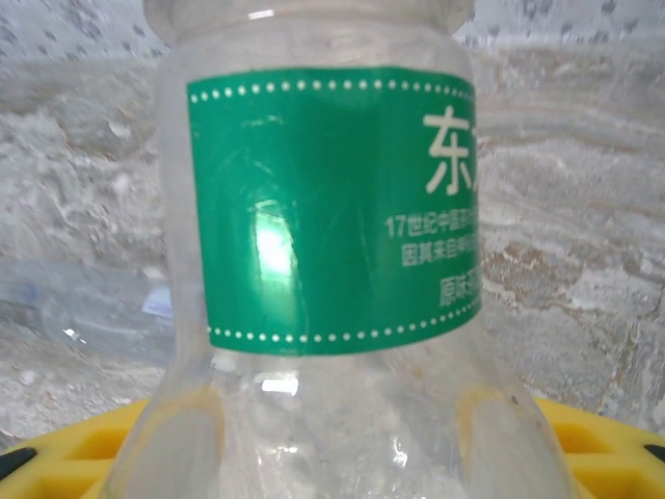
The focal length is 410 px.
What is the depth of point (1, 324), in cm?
31.9
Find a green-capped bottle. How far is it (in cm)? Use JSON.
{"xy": [343, 348], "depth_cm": 9.3}
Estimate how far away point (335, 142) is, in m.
0.087
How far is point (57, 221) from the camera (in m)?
0.356
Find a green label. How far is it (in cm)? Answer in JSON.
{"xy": [336, 174], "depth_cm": 8.8}
